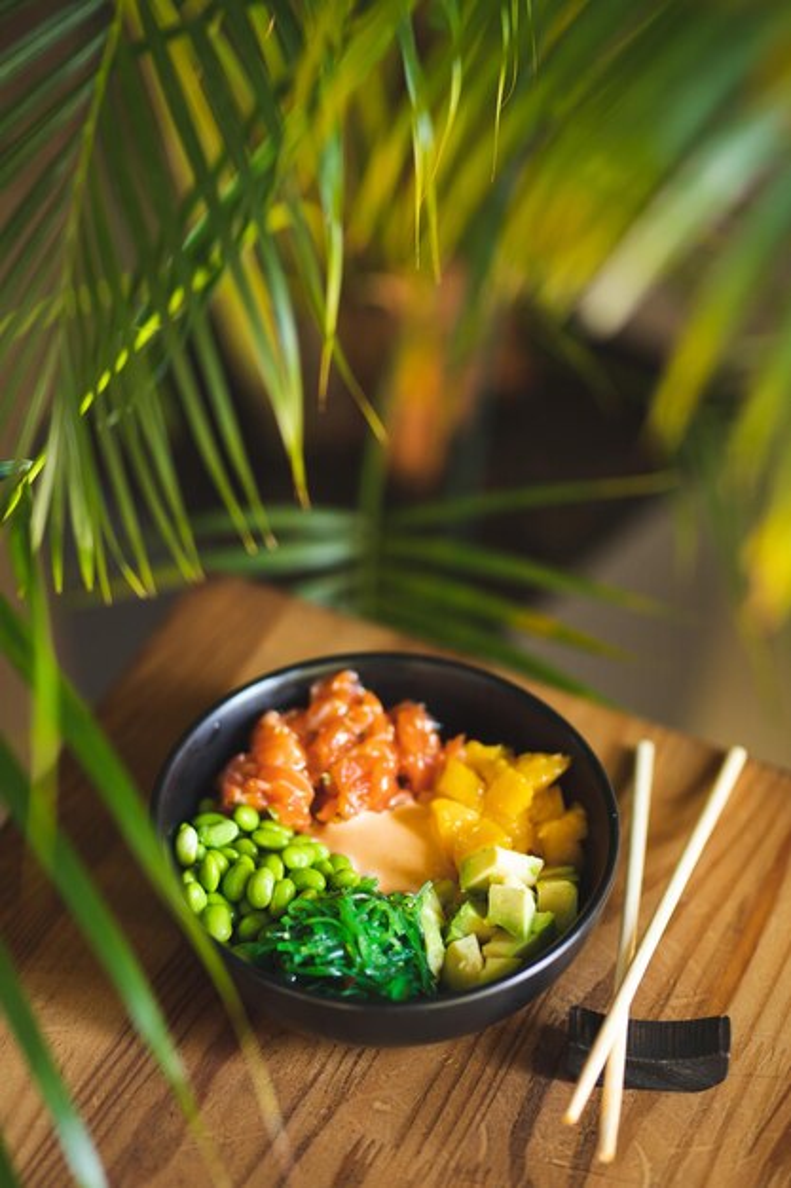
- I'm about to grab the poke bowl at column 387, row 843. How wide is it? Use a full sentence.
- Measured across, the poke bowl at column 387, row 843 comes to 18.5 centimeters.
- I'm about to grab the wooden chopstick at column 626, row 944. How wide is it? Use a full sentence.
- Measured across, the wooden chopstick at column 626, row 944 comes to 0.6 centimeters.
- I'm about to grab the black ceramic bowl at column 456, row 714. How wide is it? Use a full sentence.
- Measured across, the black ceramic bowl at column 456, row 714 comes to 17.0 centimeters.
